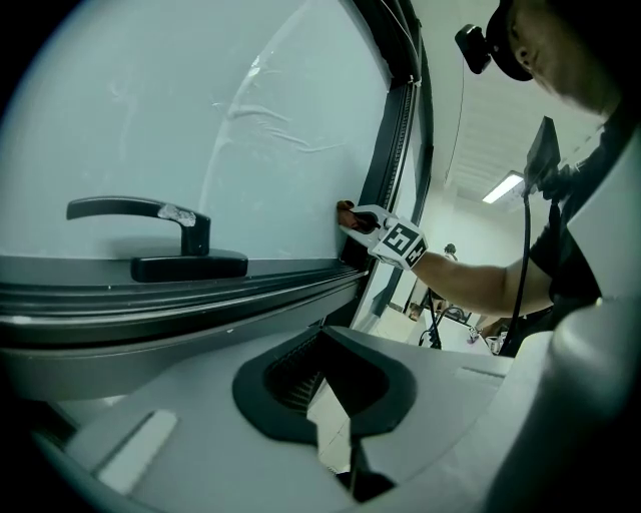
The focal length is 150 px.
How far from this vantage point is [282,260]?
10.78 inches

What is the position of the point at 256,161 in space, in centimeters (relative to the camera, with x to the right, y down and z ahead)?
(-8.7, -12.6, 17.5)

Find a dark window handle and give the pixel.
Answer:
[126,207]

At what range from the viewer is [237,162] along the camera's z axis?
0.157 metres

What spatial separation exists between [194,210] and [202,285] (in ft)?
0.285

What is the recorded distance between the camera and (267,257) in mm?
246

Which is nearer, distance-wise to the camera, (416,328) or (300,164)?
(300,164)

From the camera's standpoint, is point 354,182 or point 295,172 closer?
point 295,172

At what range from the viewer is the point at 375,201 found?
0.428 m

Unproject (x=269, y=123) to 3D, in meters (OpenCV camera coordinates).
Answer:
(-0.071, -0.182, 0.164)

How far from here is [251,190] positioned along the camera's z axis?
0.612 feet

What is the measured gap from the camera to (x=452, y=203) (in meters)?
2.656

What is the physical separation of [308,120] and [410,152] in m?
1.024

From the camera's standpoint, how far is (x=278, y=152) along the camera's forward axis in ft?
0.636

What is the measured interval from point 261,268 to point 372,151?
0.465 meters

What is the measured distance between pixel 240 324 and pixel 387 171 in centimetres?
50.7

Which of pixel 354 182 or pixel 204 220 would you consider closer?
pixel 204 220

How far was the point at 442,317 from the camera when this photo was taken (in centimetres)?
95.1
